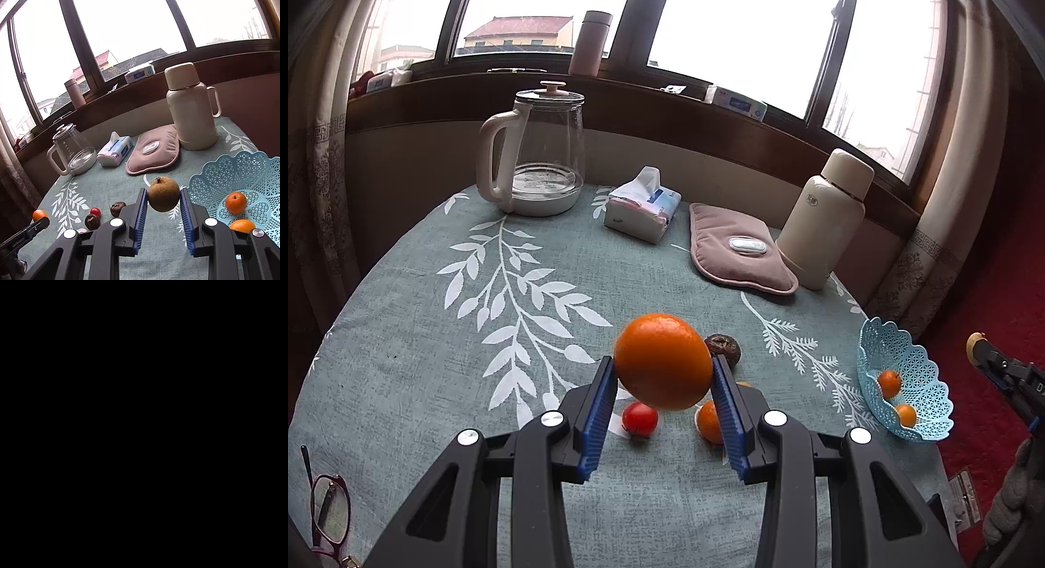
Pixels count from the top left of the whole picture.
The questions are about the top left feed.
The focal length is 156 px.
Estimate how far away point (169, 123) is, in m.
0.70
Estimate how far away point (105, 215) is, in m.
0.35
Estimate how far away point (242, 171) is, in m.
0.29
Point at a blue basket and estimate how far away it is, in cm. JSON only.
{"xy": [278, 191], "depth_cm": 22.4}
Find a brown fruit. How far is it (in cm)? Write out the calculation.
Location: (163, 194)
Edges: (163, 176), (163, 212)
Size in pixels = 212 − 176 = 36 px
Real size ≈ 2.8 cm
Depth = focal length × real size ÷ size in pixels = 156 × 2.8 ÷ 36 = 12.1 cm
